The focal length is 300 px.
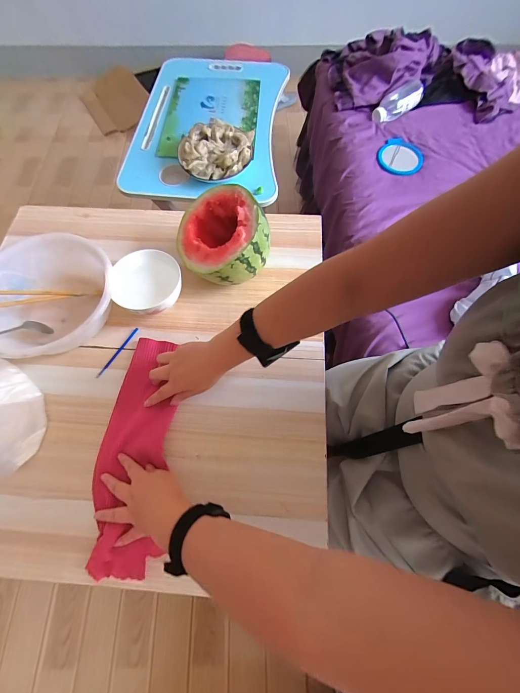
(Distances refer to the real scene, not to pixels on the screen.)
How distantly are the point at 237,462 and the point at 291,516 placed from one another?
108mm

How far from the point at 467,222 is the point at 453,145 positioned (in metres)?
0.766

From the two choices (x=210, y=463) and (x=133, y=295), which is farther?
(x=133, y=295)

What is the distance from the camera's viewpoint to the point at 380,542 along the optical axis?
1.389ft

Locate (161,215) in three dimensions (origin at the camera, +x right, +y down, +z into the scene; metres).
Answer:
(-0.223, -0.295, 0.671)

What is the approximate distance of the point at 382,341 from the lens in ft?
2.067

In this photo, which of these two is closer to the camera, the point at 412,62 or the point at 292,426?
the point at 292,426

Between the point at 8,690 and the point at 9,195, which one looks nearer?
the point at 8,690

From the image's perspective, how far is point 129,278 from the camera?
535mm

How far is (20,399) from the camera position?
1.561 ft

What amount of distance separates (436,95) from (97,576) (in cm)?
131.0

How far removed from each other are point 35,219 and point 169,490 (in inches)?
26.32

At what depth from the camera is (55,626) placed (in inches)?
31.37

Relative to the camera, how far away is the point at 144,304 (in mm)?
524

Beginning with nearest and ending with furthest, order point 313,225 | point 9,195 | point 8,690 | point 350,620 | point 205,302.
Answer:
1. point 350,620
2. point 205,302
3. point 313,225
4. point 8,690
5. point 9,195

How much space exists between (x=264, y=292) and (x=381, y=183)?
18.43 inches

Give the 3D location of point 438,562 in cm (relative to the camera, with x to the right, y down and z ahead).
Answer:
(23.9, 28.9, 39.8)

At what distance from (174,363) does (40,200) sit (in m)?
1.516

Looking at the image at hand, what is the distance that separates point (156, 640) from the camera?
0.800 m

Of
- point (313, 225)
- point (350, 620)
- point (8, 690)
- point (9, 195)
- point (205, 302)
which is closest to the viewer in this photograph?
point (350, 620)

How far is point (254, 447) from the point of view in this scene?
1.542 ft

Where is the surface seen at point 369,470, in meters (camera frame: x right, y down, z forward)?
(0.170, 0.194, 0.465)

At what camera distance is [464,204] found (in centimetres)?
25.9
